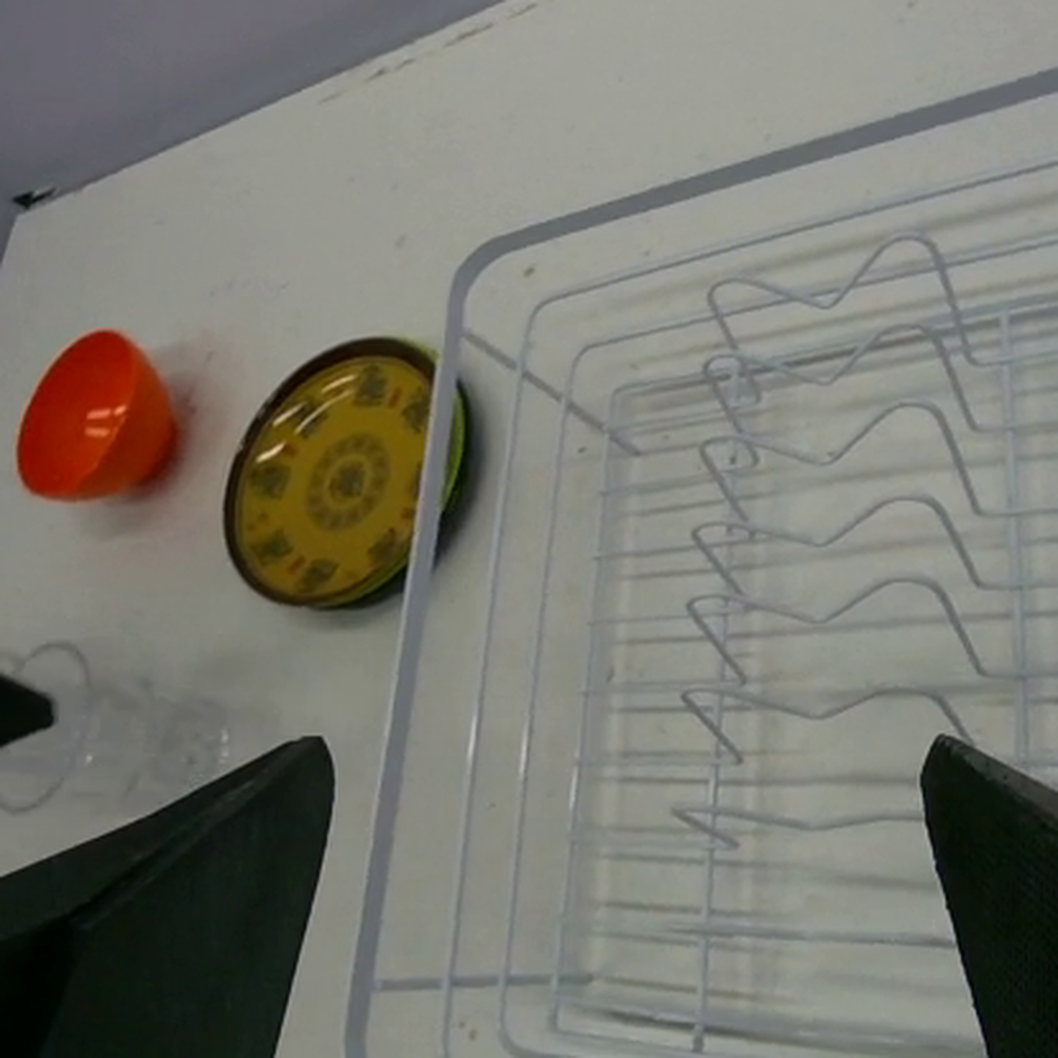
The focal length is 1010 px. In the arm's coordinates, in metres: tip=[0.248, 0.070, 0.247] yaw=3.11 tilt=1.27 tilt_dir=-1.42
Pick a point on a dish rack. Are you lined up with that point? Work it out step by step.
Dish rack: at (808, 527)
Going straight down, the gripper lands at: (966, 864)
Error right in the image ≈ -0.047 m
Error up in the image ≈ 0.136 m
Image right, in the arm's axes = (cos(yaw), sin(yaw)) = (cos(3.11), sin(3.11)) = (-1.000, 0.032)
Image up, in the arm's axes = (-sin(yaw), cos(yaw)) = (-0.032, -1.000)
Move = error right × image right + error up × image up = -0.047 × (-1.000, 0.032) + 0.136 × (-0.032, -1.000) = (0.043, -0.138) m
Target = tip + move = (0.248, 0.070) + (0.043, -0.138) = (0.291, -0.068) m
Distance to move = √(0.043² + (-0.138)²) = 0.145 m
Lined up (within 0.02 m)? 0.145 ≥ 0.02, so no
